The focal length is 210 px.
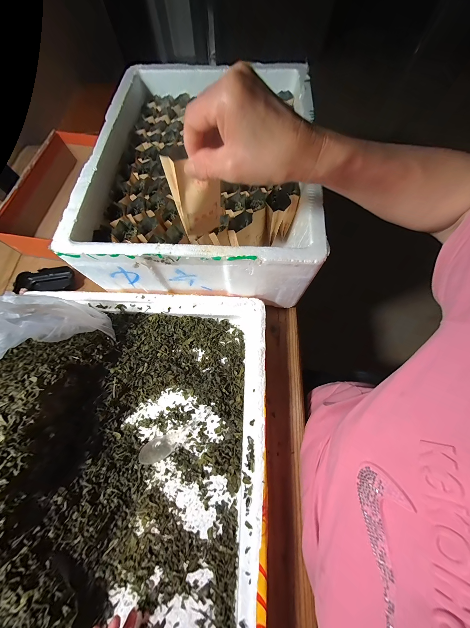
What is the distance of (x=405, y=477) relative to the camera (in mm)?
156

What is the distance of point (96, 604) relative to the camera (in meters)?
0.254

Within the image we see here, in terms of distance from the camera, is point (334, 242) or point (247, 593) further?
point (334, 242)

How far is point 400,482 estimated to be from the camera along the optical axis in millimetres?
157

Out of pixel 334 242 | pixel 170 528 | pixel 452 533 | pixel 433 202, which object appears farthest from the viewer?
pixel 334 242

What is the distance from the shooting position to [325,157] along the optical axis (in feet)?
0.548

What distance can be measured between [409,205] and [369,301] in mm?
851

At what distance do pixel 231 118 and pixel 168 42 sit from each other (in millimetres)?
2092

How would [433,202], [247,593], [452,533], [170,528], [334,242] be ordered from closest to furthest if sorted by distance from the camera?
[452,533] → [433,202] → [247,593] → [170,528] → [334,242]

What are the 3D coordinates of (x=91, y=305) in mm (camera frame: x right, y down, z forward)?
(-262, -15, 378)

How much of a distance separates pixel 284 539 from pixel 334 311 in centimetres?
88.3

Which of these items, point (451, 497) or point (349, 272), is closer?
point (451, 497)

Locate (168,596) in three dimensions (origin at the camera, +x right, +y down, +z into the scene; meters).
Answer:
(-0.083, 0.351, 0.258)

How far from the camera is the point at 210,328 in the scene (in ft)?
1.219

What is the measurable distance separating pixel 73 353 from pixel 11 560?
22.4cm

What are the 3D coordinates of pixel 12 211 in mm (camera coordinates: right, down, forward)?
(-456, -210, 424)

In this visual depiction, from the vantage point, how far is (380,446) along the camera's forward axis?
0.177 metres

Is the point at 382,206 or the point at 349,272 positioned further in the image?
the point at 349,272

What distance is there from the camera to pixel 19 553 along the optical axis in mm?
230

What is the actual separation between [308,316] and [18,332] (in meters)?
0.994

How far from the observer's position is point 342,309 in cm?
99.4

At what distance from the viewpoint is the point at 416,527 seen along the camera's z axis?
0.474 ft

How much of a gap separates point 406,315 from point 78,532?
116.3cm
